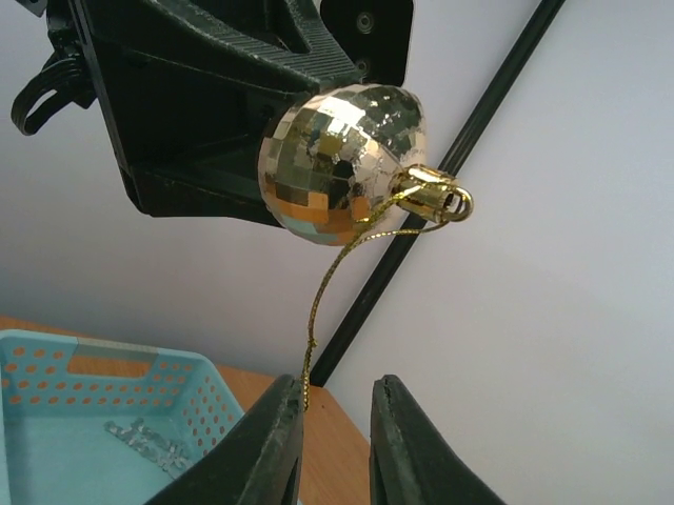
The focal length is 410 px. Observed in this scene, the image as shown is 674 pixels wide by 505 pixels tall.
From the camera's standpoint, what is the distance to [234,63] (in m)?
0.10

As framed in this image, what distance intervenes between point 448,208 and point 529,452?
61.0 cm

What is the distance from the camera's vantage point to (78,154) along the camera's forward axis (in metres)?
0.51

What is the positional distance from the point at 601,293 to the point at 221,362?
0.62 m

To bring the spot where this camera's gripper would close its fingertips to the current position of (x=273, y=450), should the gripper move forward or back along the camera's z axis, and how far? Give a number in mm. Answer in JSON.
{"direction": "back", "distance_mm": 33}

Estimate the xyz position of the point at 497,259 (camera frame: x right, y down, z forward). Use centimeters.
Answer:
(27.5, 1.5, 70.1)

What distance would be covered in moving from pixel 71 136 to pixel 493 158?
685 millimetres

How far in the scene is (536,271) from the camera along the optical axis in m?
0.65

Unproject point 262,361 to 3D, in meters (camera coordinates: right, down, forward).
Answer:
(-0.143, 0.215, 0.797)

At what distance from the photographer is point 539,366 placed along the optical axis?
1.952 feet

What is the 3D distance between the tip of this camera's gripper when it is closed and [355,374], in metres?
0.76

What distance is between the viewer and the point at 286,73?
0.09 meters

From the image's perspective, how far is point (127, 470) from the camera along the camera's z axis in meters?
0.38

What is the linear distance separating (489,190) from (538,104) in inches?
7.17

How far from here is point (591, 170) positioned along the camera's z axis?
2.113 feet

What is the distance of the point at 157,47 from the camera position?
10.6 centimetres

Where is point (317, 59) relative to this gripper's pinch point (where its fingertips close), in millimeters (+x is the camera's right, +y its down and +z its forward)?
(-6, -79, 3)

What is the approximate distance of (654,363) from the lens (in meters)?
0.51

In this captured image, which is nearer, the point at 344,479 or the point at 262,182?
the point at 262,182

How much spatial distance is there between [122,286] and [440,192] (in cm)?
61.8

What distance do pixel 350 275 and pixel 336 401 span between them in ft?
0.84

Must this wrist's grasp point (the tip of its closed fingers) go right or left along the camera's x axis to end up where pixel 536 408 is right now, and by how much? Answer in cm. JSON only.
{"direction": "right", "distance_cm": 28.2}

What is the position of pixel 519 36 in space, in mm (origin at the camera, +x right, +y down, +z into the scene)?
(366, -428, 814)

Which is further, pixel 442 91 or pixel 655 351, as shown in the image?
pixel 442 91

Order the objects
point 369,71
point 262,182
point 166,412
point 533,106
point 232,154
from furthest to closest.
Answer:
point 533,106 → point 166,412 → point 369,71 → point 232,154 → point 262,182

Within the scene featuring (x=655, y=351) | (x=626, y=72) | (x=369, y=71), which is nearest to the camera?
(x=369, y=71)

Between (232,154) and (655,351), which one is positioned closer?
(232,154)
